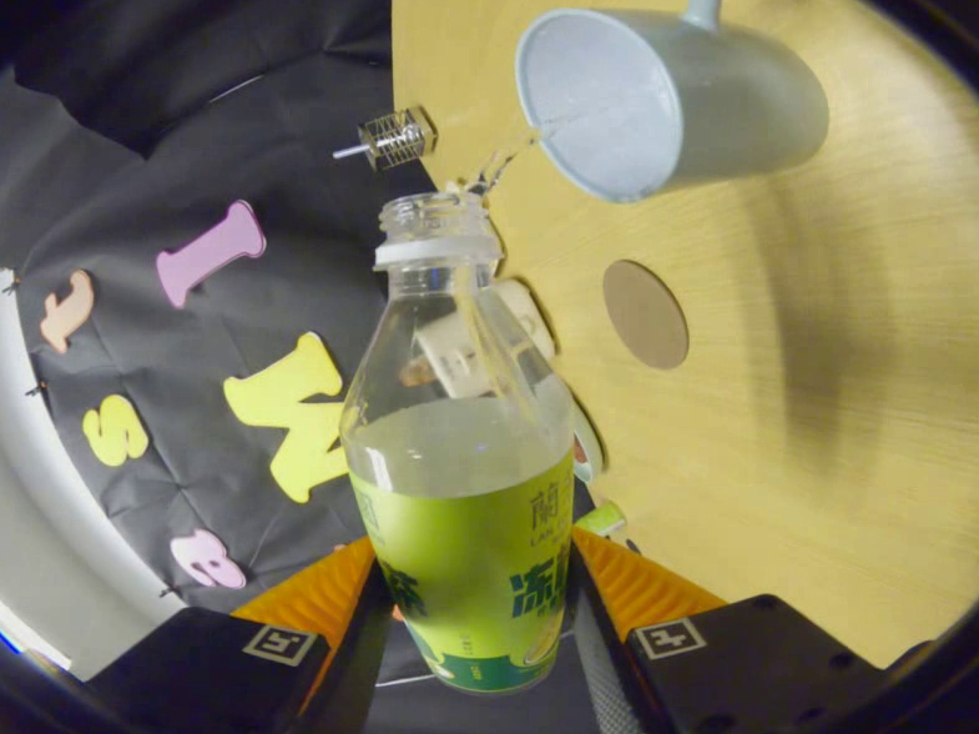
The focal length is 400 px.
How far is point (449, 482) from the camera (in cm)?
7.5
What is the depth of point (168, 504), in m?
0.761
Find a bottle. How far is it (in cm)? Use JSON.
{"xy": [454, 430], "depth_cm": 7.8}
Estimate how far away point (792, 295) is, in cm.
15.7
